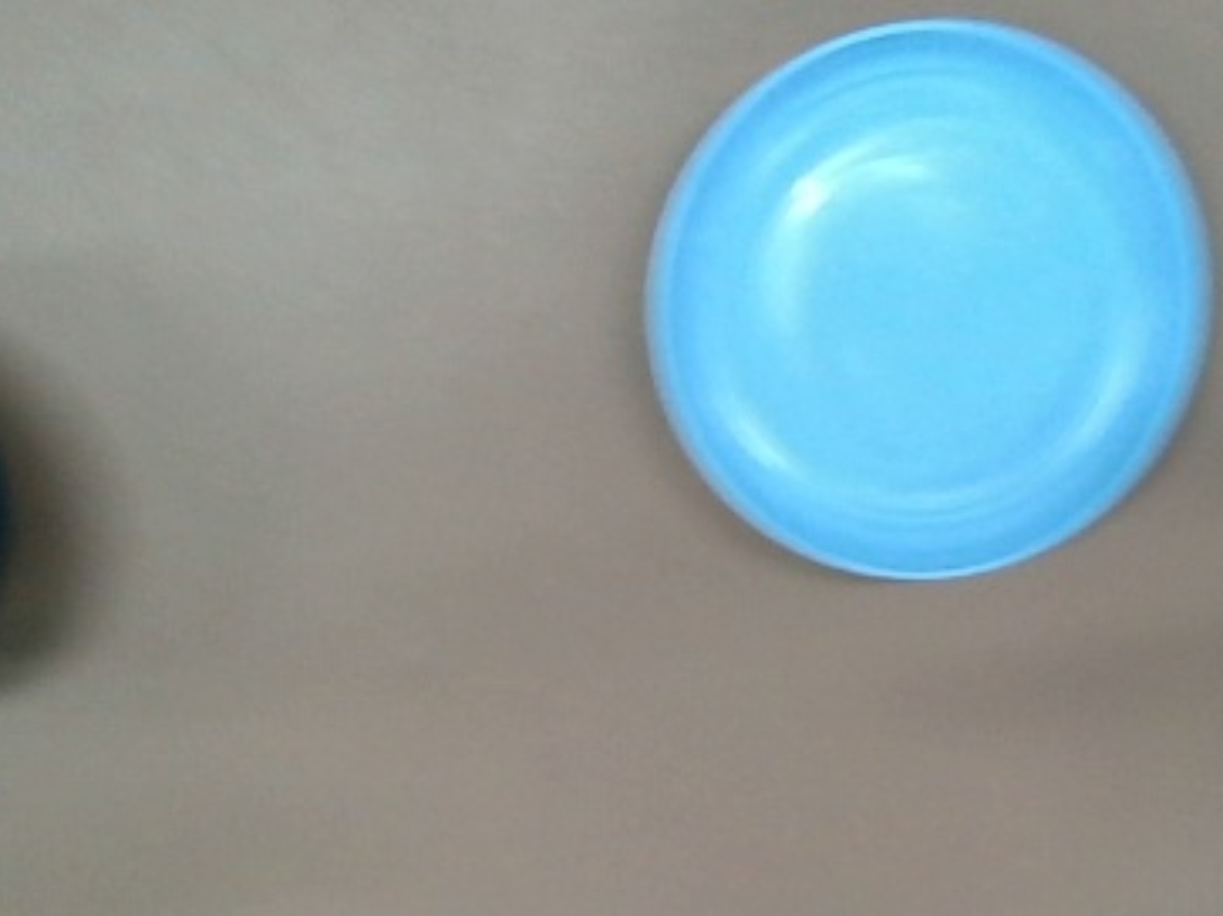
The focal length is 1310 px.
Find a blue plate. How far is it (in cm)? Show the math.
Location: (931, 267)
Edges: (648, 299), (1207, 299)
Apparent size = 1207 - 648 = 559 px
True size ≈ 20.3 cm
Distance from the camera = focal length * true size / apparent size = 1310 * 20.3 / 559 = 47.6 cm
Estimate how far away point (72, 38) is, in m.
0.489
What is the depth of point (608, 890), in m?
0.588
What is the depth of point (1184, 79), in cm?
46.6
